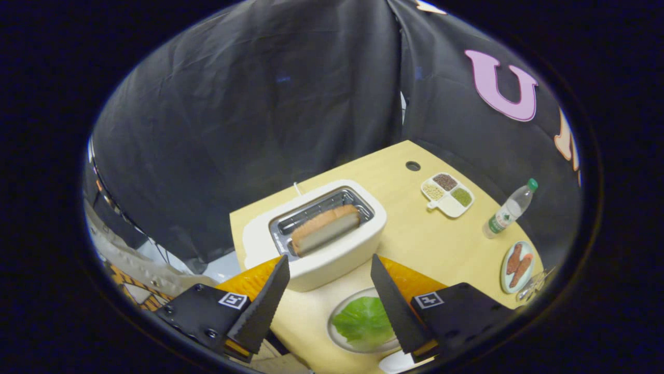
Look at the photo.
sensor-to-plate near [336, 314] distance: 237 millimeters
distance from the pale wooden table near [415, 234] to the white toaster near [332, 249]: 263 millimeters
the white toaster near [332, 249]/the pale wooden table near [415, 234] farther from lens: The pale wooden table
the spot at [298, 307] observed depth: 263 millimeters
